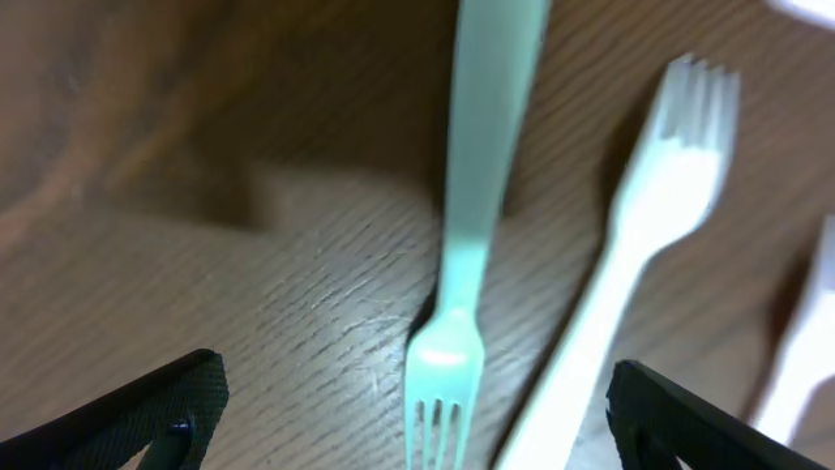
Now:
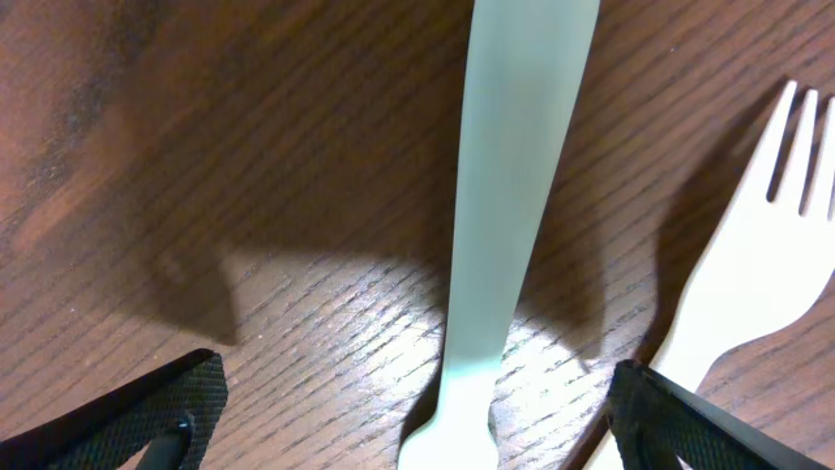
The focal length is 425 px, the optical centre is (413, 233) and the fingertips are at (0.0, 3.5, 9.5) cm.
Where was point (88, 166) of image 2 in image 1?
[168, 120]
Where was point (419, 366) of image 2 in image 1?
[421, 280]
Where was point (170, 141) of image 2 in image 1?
[233, 100]
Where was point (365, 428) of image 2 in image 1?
[379, 335]
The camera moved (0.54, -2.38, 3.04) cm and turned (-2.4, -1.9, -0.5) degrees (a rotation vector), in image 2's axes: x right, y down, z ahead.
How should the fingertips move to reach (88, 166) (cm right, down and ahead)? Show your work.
In image 1: (168, 120)
Lens distortion: small
With the camera's turn undone = (168, 120) rotated by (2.4, 1.9, 0.5) degrees = (185, 101)
Shift in x = 185 - 88 = 97 px
Pixels from centre = 185 - 413 = -228 px
Depth = (focal length * move right - pixels from centre * move ahead) / shift = (425 * 0.54 - (-228) * 3.04) / 97 = (229.5 - (-693.12)) / 97 = 922.62 / 97 = 9.5 cm
Right of the camera = (x - centre x) * depth / focal length = (88 - 413) * 9.5 / 425 = -7.3 cm
Down from the camera = (y - centre y) * depth / focal length = (166 - 233) * 9.5 / 425 = -1.5 cm
Offset = (right, down, depth) - fingertips = (-7.3, -1.5, 9.5) - (0.0, 3.5, 9.5) = (-7.3, -5.0, 0.0) cm
Is that point where the fingertips would close? no
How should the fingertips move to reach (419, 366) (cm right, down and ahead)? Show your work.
In image 1: (421, 280)
Lens distortion: small
With the camera's turn undone = (421, 280) rotated by (2.4, 1.9, 0.5) degrees = (435, 262)
Shift in y = 262 - 366 = -104 px
Pixels from centre = 262 - 233 = 29 px
Depth = (focal length * move down - pixels from centre * move ahead) / shift = (425 * (-2.38) - 29 * 3.04) / (-104) = (-1011.5 - 88.16) / (-104) = -1099.66 / (-104) = 10.6 cm
Right of the camera = (x - centre x) * depth / focal length = (419 - 413) * 10.6 / 425 = 0.1 cm
Down from the camera = (y - centre y) * depth / focal length = (366 - 233) * 10.6 / 425 = 3.3 cm
Offset = (right, down, depth) - fingertips = (0.1, 3.3, 10.6) - (0.0, 3.5, 9.5) = (0.1, -0.2, 1.1) cm
Is that point where the fingertips would close? maybe
